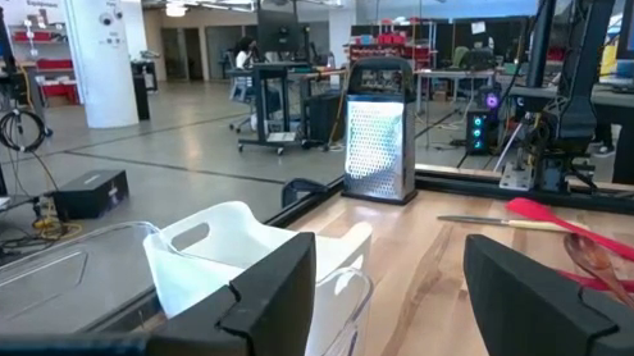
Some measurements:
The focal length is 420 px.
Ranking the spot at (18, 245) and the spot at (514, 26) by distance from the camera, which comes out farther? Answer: spot at (514, 26)
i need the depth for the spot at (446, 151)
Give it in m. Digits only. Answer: 3.1
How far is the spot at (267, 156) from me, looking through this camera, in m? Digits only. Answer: 3.5
